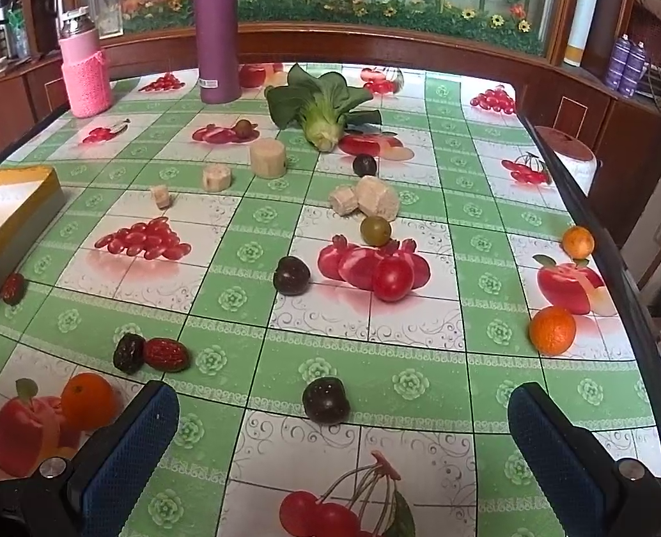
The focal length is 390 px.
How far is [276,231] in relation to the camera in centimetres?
32.9

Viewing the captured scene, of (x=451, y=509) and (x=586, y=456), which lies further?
(x=451, y=509)

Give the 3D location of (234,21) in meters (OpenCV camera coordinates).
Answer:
(-0.139, -0.352, 0.470)

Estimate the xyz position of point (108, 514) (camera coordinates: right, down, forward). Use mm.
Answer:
(-47, 52, 61)

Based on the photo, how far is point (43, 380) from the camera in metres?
0.210

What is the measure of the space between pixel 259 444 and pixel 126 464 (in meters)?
0.137

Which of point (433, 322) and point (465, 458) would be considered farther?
point (433, 322)

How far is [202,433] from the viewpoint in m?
0.202

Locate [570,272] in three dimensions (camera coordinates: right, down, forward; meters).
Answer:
(0.219, 0.004, 0.312)

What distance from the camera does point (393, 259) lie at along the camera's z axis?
0.899ft

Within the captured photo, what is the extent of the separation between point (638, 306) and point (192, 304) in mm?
379

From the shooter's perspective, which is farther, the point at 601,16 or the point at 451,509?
the point at 601,16

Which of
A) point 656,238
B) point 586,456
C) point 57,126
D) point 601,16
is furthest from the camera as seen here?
point 656,238

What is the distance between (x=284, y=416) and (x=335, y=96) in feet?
1.206

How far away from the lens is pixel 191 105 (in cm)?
53.7

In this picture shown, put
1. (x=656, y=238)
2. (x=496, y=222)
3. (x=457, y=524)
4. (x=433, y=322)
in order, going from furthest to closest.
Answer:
(x=656, y=238), (x=496, y=222), (x=433, y=322), (x=457, y=524)

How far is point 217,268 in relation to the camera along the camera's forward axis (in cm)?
29.6

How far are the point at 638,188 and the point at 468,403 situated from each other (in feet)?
5.125

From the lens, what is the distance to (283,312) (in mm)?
269

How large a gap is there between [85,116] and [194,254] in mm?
437

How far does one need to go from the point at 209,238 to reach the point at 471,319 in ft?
0.714

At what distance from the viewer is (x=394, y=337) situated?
0.257 meters

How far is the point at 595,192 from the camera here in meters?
1.246
